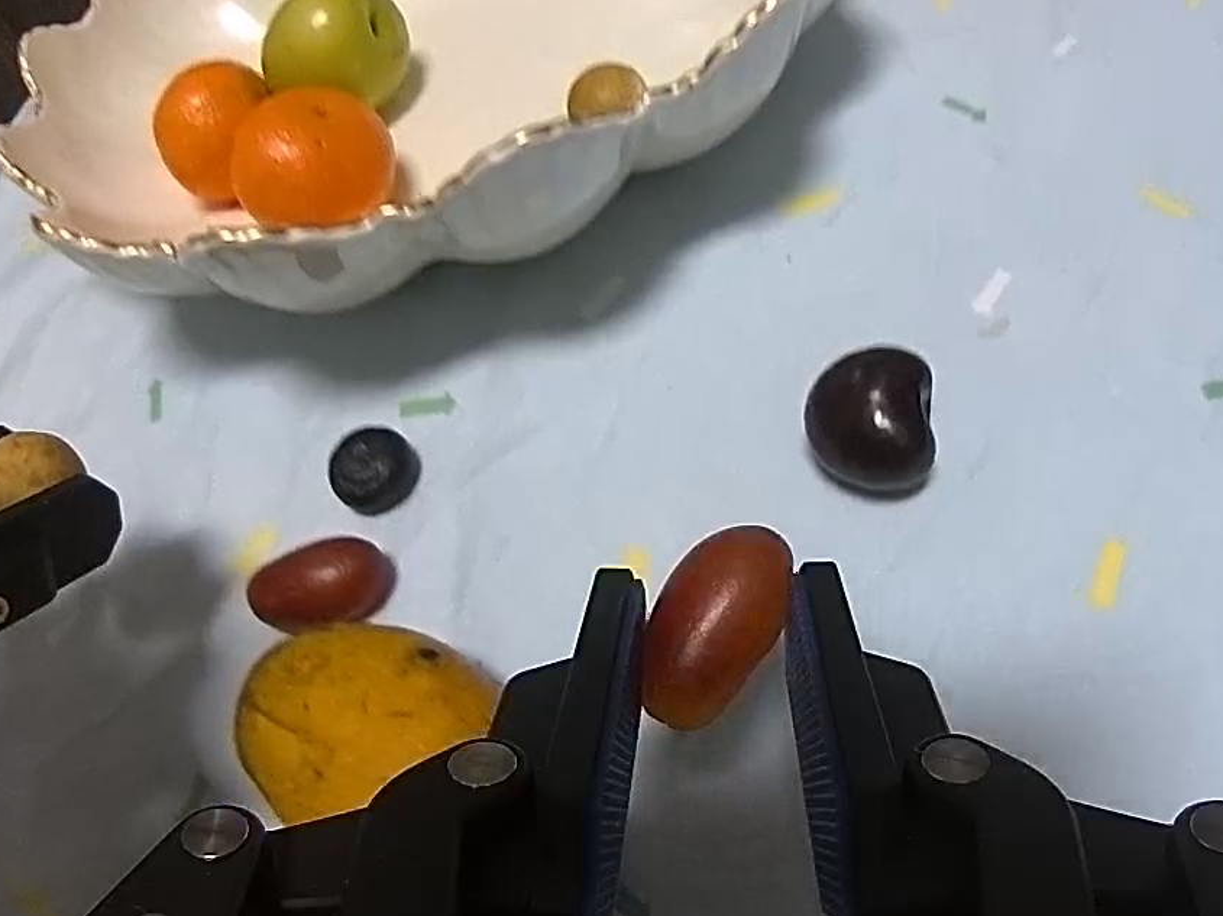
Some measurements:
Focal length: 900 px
### The oblong red fruit and the light blue cloth: which one is nearer to the camera? Answer in a sentence.
Between the oblong red fruit and the light blue cloth, the one closer to the camera is the oblong red fruit.

### How broad is the oblong red fruit? Tell me briefly.
The oblong red fruit has a width of 1.6cm.

### How far does the oblong red fruit extend at its longest? Answer in a sentence.
At full length, the oblong red fruit measures close to 3.0cm.

